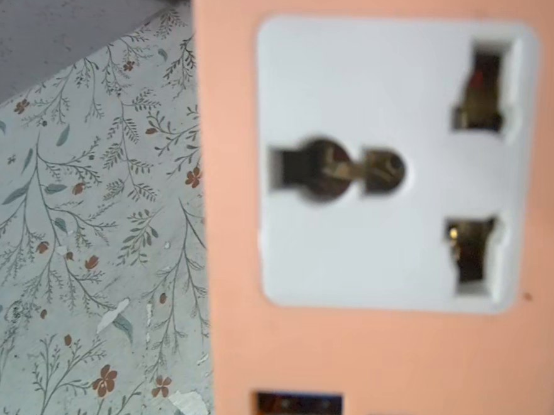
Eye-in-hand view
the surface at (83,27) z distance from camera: 0.61 metres
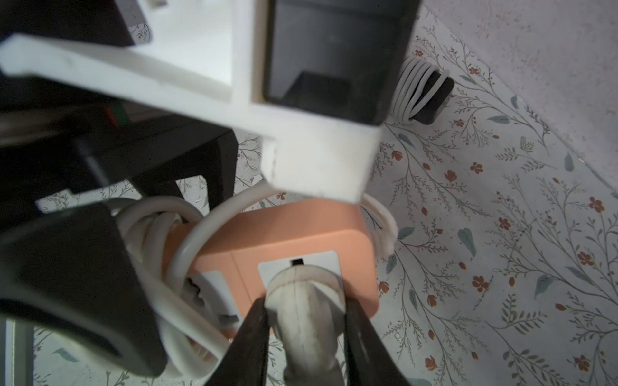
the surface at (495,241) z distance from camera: 0.26 metres
